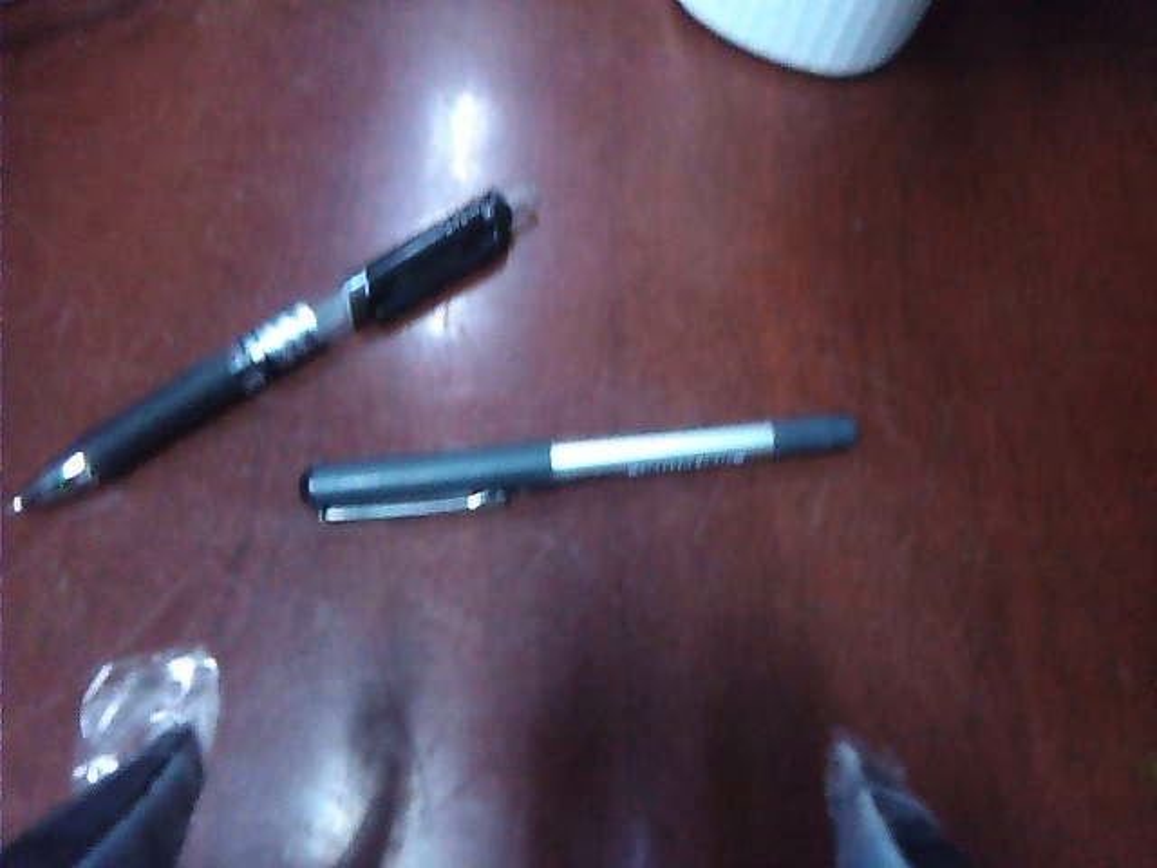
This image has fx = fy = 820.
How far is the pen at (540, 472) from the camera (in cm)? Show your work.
Real span ≈ 13.6 cm
Edges: (303, 496), (854, 441)
Span in pixels = √((854 − 303)² + (496 − 441)²) = 554 px
Depth = focal length × real span / span in pixels = 820 × 13.6 / 554 = 20.1 cm
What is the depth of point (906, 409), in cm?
22.2
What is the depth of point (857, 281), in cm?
23.7
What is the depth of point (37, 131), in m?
0.240
